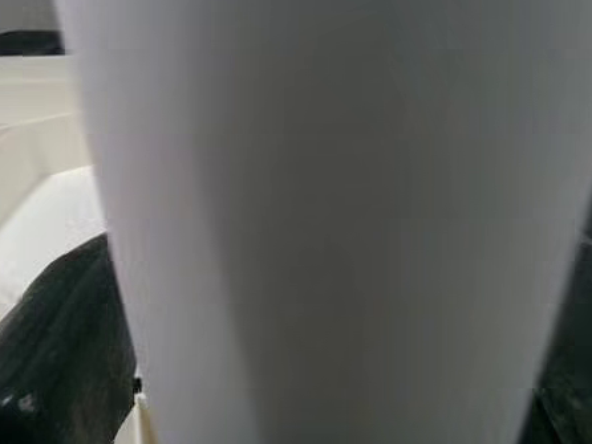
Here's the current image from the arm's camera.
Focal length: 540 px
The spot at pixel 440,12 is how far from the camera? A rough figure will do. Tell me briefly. Depth: 46 mm.
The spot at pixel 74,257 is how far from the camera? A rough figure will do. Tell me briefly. Depth: 75 mm.
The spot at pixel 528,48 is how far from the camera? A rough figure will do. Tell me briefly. Depth: 50 mm.
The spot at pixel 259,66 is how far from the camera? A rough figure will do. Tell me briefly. Depth: 50 mm.
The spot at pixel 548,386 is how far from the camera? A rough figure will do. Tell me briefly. Depth: 69 mm.
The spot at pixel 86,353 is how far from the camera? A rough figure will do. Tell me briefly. Depth: 65 mm.
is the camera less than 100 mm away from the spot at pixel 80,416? yes
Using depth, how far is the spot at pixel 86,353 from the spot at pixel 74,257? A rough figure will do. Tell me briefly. Best guess: 16 mm.
